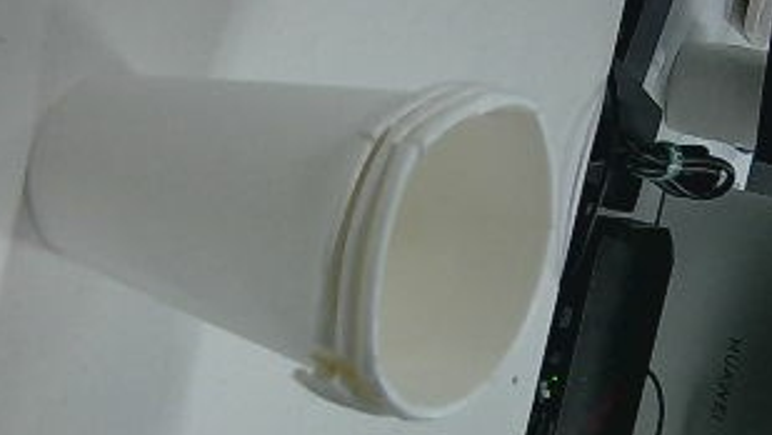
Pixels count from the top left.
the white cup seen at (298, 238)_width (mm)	62
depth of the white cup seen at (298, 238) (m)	0.240
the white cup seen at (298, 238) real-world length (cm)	13.6
